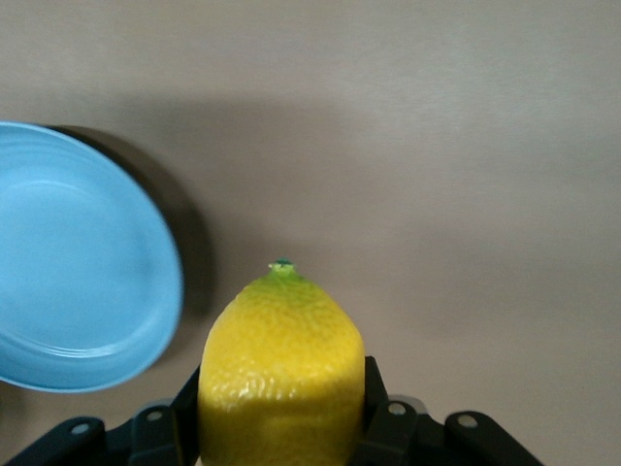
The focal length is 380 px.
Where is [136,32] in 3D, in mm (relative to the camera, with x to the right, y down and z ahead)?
(-108, -123, 227)

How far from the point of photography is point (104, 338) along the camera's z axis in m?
0.280

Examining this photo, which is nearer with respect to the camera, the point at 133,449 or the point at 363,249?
the point at 133,449

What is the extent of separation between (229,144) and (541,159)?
0.676 ft

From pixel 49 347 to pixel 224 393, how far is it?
25.1 centimetres

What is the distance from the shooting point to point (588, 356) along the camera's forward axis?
0.290 metres

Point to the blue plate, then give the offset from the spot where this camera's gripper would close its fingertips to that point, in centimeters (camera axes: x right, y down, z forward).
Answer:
(79, 263), offset (-15.5, -3.9, 10.0)

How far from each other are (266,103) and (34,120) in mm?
154

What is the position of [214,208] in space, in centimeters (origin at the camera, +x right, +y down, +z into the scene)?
(-6.8, -1.8, 26.0)

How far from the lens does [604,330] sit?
0.283 meters

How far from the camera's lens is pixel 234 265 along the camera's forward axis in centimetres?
27.4

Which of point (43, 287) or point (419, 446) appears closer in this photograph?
point (419, 446)

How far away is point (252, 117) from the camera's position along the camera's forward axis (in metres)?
0.241

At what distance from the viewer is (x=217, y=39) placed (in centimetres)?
22.7

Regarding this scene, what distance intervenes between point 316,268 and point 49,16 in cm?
23.1

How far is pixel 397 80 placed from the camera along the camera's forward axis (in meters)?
0.232

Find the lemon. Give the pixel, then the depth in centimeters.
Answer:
(282, 373), 10.6 centimeters

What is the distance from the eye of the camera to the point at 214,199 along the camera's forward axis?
0.258 m

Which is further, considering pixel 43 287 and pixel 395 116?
pixel 43 287
